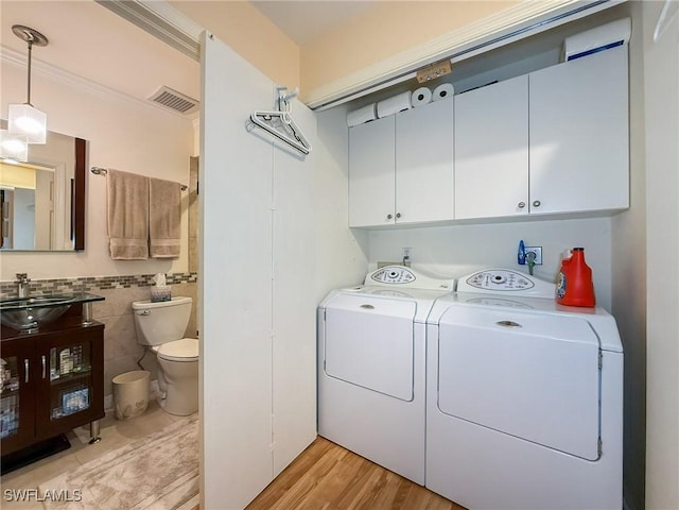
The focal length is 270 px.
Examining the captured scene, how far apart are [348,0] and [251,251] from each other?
143 cm

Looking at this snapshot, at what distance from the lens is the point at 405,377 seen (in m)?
1.45

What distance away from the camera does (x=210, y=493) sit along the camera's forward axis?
1116mm

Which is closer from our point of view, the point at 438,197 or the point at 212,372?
the point at 212,372

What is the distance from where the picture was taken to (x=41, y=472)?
5.03 feet

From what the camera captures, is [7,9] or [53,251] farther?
[53,251]

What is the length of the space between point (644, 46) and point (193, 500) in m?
2.80

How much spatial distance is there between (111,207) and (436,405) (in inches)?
109

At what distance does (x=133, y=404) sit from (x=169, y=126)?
2.48m

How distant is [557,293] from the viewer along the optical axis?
1.50 m

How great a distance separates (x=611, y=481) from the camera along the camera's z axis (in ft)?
3.30

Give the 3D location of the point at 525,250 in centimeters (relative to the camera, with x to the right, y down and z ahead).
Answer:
(121, -3, 172)

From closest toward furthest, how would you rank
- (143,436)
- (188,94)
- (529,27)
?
(529,27)
(143,436)
(188,94)

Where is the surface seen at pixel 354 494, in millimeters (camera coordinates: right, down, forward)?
(80, 1244, 1379)

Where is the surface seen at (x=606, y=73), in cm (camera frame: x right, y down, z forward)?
(125, -85, 124)

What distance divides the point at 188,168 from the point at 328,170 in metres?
1.78

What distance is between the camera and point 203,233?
107 cm

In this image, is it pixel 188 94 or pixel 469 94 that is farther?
pixel 188 94

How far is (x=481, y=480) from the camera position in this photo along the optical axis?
1.25 m

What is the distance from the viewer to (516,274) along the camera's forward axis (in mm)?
1674

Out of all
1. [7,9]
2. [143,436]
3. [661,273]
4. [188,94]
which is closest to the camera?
[661,273]

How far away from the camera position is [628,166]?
3.96ft

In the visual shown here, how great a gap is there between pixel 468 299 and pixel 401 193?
802 mm
